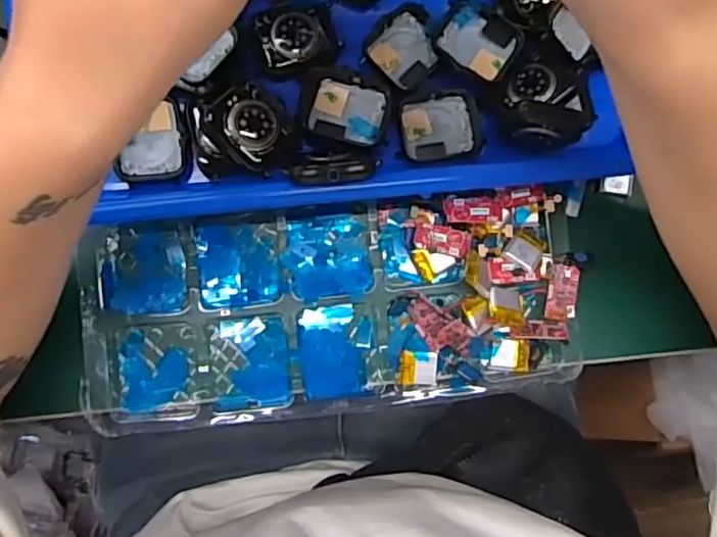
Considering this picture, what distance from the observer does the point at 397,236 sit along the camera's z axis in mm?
345

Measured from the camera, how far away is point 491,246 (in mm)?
342

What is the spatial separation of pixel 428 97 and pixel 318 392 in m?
0.168

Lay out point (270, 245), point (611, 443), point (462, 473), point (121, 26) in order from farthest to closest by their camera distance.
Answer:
point (611, 443) > point (462, 473) > point (270, 245) > point (121, 26)

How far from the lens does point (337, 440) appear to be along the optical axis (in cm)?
52.1

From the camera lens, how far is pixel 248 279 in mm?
340

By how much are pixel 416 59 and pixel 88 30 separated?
22.2 centimetres

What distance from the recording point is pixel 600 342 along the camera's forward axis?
1.238 feet

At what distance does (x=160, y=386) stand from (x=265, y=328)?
2.50 inches

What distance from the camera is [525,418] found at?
0.471 metres

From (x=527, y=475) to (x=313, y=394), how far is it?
0.621 ft

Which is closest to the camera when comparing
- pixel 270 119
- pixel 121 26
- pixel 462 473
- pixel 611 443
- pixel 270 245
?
pixel 121 26

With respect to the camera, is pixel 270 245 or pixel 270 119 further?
pixel 270 245

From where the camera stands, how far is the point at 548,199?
345 millimetres

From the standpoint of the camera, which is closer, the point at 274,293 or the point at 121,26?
the point at 121,26

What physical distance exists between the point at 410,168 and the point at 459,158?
0.089 ft

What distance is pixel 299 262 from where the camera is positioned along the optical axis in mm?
337

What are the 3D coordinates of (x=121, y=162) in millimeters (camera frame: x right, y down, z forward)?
(-120, -54, 318)

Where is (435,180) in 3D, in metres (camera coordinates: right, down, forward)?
(0.042, -0.048, 0.339)

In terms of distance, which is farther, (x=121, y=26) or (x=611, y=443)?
(x=611, y=443)

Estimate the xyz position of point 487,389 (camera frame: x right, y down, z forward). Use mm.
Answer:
(71, 66, 344)

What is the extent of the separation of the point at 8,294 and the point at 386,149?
192 millimetres

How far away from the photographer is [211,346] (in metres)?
0.339
